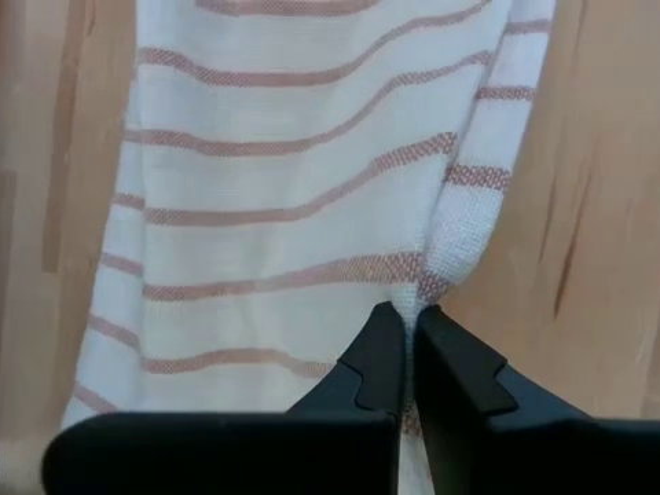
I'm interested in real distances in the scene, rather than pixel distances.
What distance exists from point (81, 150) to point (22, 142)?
0.05 metres

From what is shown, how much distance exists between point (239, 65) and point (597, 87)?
0.505 feet

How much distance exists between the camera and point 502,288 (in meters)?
0.17

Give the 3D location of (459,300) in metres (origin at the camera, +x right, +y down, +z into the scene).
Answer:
(0.054, 0.022, 0.183)

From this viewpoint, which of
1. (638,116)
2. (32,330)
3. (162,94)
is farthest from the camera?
(32,330)

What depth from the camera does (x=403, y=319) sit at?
9.5cm

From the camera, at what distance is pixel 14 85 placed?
288 mm

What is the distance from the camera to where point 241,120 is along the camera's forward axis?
214 millimetres

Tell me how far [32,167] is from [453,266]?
0.923ft

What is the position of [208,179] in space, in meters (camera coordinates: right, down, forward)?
(-0.057, -0.032, 0.214)

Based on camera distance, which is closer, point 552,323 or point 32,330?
point 552,323

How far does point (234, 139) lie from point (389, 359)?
0.17 metres

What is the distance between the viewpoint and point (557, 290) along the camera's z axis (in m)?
0.17

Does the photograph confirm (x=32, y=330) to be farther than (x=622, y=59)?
Yes

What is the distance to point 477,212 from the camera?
11.2 centimetres

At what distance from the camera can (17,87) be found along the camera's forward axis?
28.7cm

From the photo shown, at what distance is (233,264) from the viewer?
0.21 metres

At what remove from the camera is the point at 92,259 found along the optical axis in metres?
0.26

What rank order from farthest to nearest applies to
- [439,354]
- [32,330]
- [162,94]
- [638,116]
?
[32,330] > [162,94] > [638,116] > [439,354]

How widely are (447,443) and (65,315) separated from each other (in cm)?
26.8

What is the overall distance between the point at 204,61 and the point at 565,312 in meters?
0.19

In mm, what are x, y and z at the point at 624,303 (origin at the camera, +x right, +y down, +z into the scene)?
(109, 21, 158)

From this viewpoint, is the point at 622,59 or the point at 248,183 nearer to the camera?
the point at 622,59
